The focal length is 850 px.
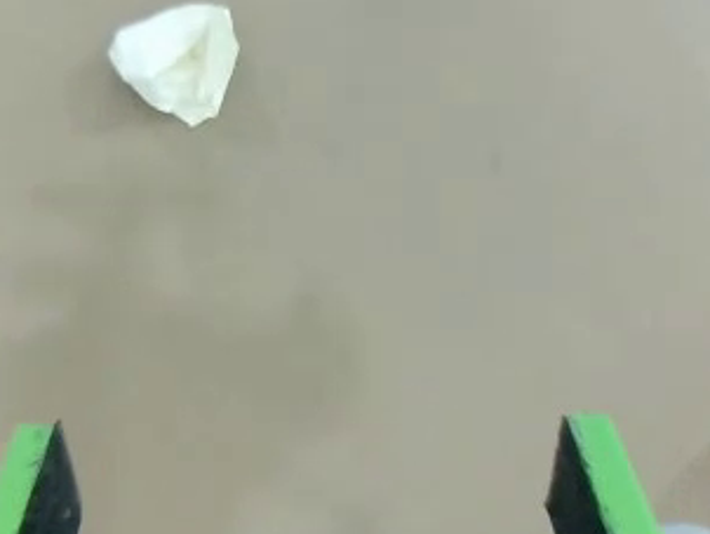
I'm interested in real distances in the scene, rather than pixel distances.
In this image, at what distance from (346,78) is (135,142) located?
104 millimetres

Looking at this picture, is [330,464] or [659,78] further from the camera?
[659,78]

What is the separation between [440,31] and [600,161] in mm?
108

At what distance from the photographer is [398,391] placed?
0.40m

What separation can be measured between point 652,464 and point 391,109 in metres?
0.24

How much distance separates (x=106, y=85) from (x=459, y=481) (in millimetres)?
252

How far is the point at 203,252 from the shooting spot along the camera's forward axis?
14.97 inches

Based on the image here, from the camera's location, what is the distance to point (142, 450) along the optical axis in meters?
0.37

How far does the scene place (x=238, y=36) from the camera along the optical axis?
386 millimetres

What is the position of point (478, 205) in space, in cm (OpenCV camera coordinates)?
(6.1, -2.9, 41.5)

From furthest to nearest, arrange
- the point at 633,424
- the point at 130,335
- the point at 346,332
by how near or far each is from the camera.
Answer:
the point at 633,424 → the point at 346,332 → the point at 130,335

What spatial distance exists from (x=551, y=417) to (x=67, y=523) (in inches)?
13.07

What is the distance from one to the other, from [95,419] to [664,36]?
1.179ft

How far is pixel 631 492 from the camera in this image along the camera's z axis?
0.11 metres

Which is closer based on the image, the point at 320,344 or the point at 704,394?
the point at 320,344

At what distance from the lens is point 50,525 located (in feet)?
0.39

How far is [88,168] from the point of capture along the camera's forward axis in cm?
36.7

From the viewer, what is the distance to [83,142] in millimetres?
367

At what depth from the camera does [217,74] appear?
37.1 cm

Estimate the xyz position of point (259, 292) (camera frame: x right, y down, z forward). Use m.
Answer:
(-0.043, 0.012, 0.387)

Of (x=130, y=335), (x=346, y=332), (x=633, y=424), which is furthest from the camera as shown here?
(x=633, y=424)

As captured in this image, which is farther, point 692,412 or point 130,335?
point 692,412

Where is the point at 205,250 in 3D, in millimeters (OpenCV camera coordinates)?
(-67, -7, 381)
